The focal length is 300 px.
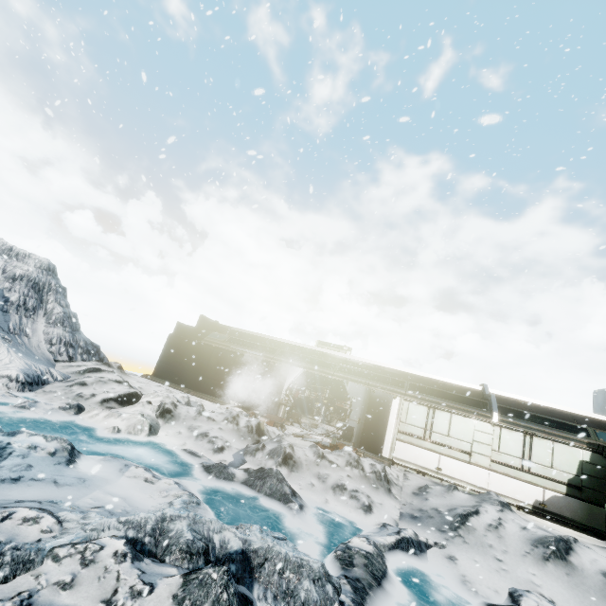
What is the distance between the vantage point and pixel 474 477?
1213 centimetres

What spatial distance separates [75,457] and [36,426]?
306 cm

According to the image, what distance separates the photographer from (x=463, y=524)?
8445 millimetres

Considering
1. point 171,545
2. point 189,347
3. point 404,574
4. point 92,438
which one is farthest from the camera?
point 189,347

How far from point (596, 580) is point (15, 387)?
57.6 feet

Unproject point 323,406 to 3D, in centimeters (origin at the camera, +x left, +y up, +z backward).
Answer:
(-145, -737, -2153)

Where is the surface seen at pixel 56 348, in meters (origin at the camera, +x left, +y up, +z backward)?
(12.36, -2.30, -15.18)

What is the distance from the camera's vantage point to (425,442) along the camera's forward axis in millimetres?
13055

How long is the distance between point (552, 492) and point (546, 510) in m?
0.67

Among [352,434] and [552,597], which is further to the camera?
[352,434]

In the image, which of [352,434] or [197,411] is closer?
[197,411]

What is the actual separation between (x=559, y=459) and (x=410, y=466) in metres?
5.46

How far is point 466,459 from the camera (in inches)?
489

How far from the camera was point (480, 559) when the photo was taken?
7426 millimetres

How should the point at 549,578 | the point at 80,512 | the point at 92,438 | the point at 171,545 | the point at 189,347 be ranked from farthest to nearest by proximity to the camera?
the point at 189,347
the point at 92,438
the point at 549,578
the point at 80,512
the point at 171,545

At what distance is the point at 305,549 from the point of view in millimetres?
6051

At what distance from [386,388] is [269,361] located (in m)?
6.36

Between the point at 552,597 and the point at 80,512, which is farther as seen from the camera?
the point at 552,597

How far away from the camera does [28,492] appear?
16.5 ft

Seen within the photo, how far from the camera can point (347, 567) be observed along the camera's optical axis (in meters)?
5.52

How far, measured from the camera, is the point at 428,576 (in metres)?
6.59

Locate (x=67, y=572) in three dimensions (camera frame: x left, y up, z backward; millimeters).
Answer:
(2563, -2935, -3301)

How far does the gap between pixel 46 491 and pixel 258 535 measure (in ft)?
12.2
